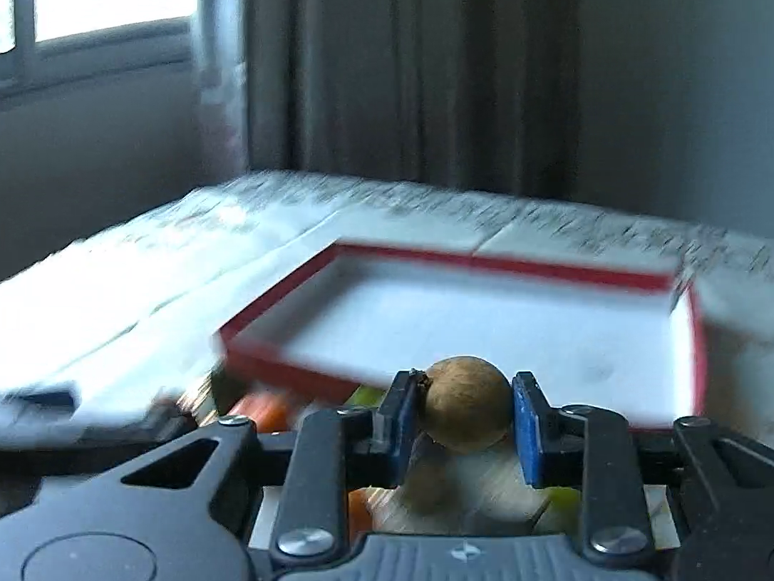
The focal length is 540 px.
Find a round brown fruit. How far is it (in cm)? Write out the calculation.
Position in the image: (466, 411)
Edges: (466, 356), (466, 452)
Size in the image = 452 - 356 = 96 px
Physical size: about 2.3 cm
Distance from the camera = focal length * physical size / size in the image = 540 * 2.3 / 96 = 12.9 cm
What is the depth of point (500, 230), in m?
0.593
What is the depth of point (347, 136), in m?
0.959
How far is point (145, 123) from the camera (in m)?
0.871
